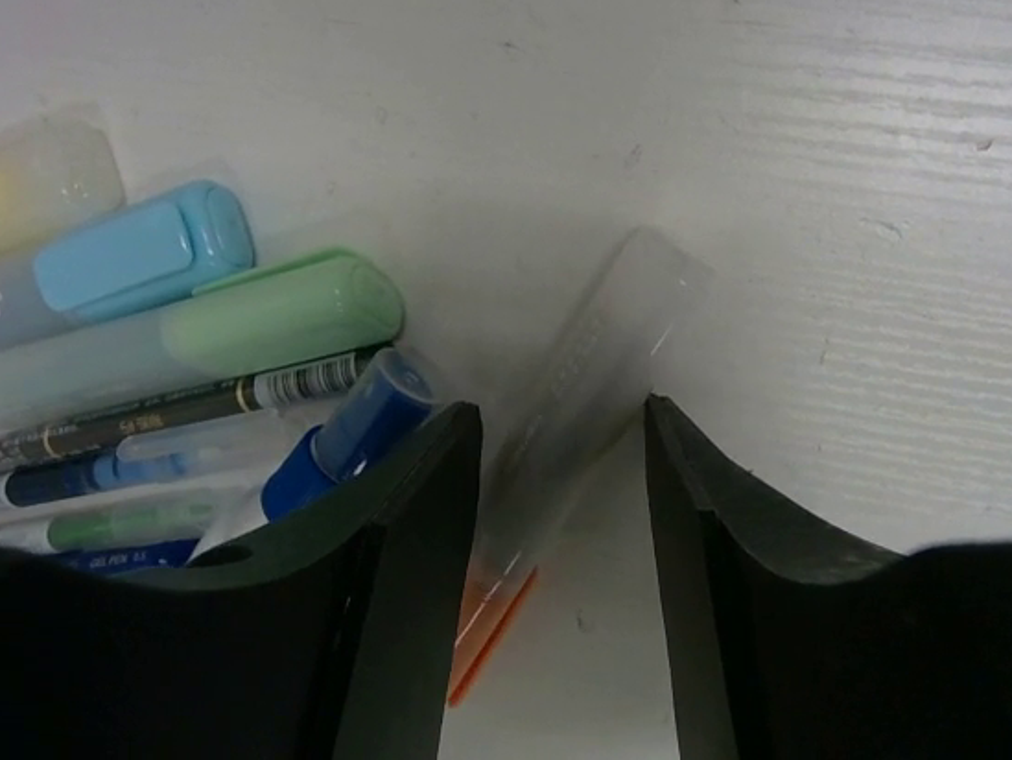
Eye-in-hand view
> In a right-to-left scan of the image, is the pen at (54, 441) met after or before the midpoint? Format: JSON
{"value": "after"}
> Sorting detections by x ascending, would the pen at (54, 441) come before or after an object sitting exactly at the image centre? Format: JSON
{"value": "before"}
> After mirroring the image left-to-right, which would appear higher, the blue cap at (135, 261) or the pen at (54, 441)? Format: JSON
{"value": "the blue cap"}
